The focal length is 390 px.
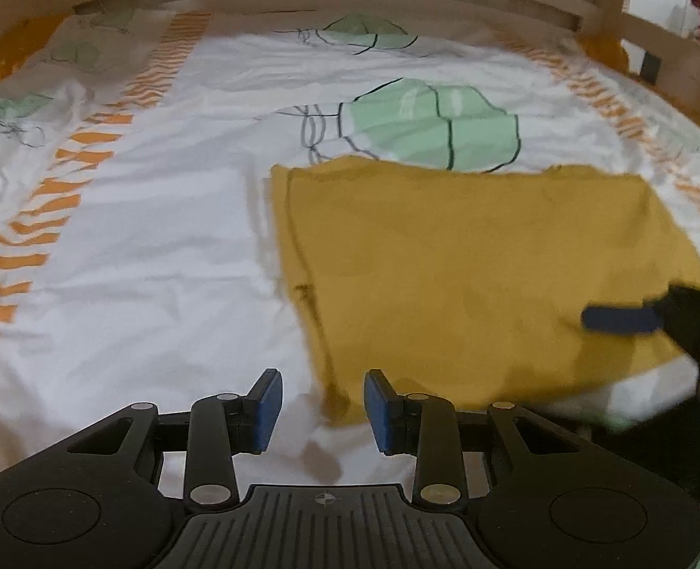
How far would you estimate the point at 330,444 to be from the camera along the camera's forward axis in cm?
16.2

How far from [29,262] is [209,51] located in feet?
1.831

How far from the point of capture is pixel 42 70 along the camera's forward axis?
436 mm

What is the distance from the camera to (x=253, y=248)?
0.819 feet

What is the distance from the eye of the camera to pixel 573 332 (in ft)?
0.698

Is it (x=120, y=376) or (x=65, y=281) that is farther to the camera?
(x=65, y=281)

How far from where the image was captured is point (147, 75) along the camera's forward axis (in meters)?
0.520

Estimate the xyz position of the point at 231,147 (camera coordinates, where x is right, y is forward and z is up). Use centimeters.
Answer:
(-11.0, 34.0, 13.0)

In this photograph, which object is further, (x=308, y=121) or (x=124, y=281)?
(x=308, y=121)

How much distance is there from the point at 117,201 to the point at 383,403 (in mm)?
286

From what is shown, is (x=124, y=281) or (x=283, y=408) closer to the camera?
(x=283, y=408)

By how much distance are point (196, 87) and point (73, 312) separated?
1.365 ft

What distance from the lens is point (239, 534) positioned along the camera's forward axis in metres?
0.049

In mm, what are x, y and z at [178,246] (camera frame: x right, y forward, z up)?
(-116, 245, 27)

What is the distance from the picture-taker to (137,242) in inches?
9.68

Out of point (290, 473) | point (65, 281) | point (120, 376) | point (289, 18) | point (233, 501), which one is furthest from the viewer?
point (289, 18)

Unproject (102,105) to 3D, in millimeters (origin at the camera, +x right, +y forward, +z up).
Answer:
(-347, 428, 259)

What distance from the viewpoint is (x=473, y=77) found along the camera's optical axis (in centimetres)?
53.2

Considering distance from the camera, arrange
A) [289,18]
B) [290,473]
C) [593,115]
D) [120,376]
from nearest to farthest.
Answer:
[290,473] < [120,376] < [593,115] < [289,18]

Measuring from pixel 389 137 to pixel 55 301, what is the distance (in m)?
0.341

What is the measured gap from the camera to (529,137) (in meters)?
0.413

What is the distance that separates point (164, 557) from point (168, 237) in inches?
9.55

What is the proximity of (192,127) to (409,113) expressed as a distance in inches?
9.69
